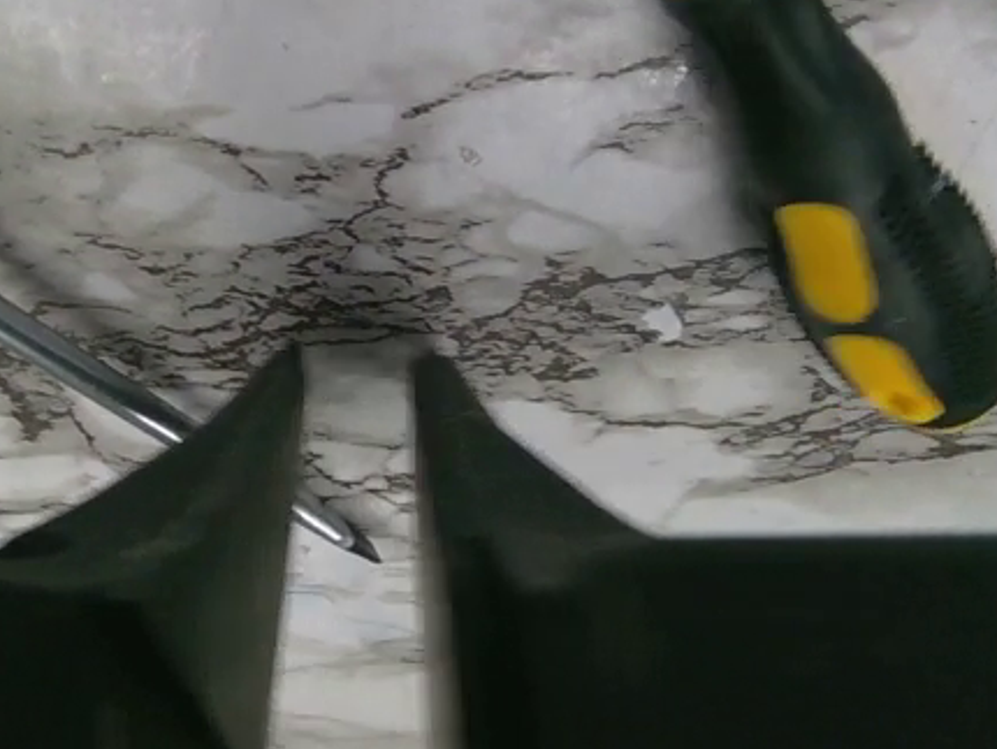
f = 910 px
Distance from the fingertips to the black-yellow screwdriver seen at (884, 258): 7.8 centimetres.
